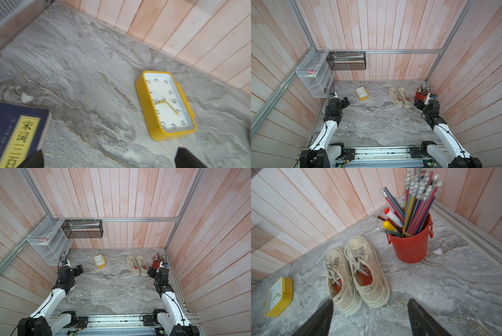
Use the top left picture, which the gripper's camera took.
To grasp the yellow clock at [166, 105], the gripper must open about 11 cm.
